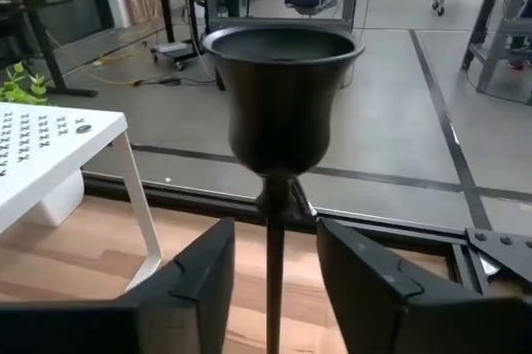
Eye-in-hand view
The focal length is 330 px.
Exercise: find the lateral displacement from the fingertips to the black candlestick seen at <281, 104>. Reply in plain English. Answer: 0.003 metres to the left, approximately.
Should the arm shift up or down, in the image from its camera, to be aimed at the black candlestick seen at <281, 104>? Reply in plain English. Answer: Up in the wrist-cam view.
